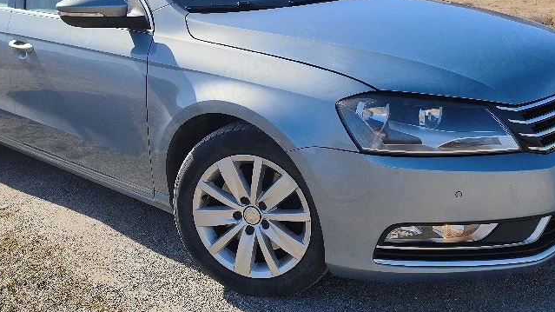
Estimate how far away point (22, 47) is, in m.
2.76
